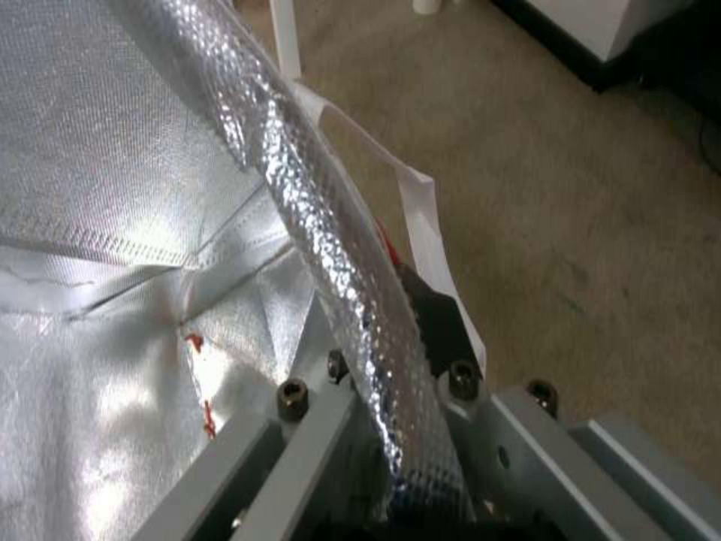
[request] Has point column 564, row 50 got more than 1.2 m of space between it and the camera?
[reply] no
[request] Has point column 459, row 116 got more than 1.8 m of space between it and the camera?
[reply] no
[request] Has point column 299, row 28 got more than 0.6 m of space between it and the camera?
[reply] yes
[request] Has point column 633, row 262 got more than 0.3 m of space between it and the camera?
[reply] yes
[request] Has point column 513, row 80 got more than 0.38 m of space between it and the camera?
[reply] yes
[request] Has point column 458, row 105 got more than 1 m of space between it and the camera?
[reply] no
